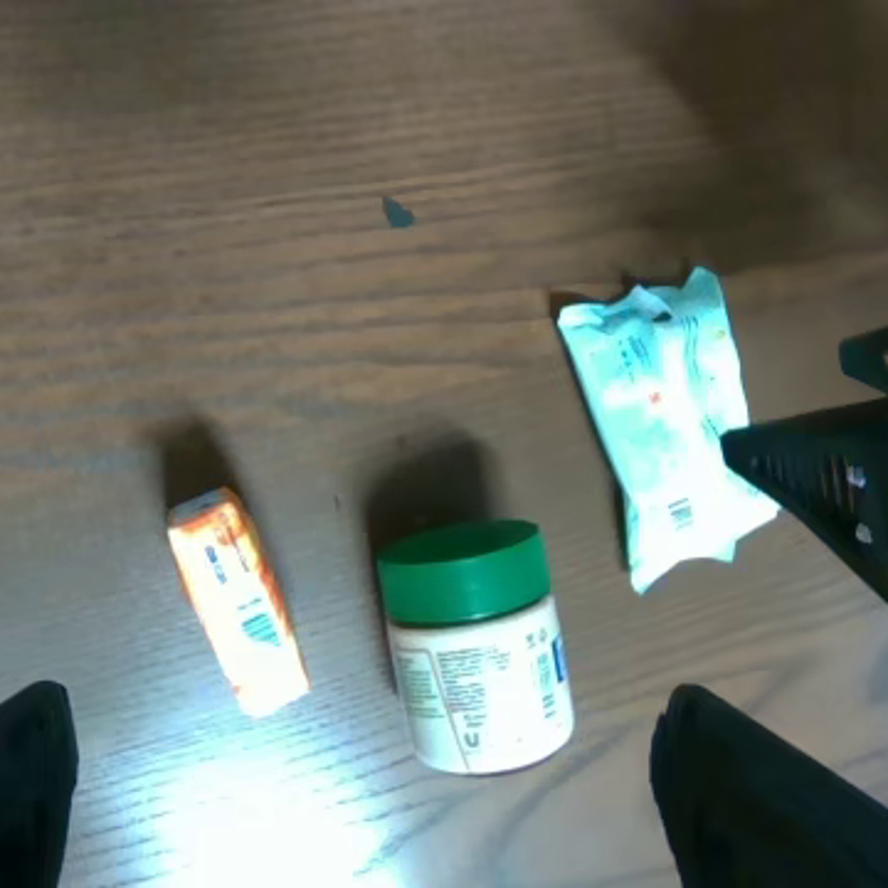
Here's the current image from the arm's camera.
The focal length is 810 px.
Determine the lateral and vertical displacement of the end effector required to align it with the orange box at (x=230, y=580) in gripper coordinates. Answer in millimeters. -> left 43 and down 91
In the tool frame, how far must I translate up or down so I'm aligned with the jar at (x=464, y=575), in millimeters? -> down 97
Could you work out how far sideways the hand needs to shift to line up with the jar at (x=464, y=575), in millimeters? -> right 39
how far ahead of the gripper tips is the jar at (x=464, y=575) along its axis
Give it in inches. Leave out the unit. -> 6.6
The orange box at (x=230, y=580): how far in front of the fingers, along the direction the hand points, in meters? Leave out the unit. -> 0.156
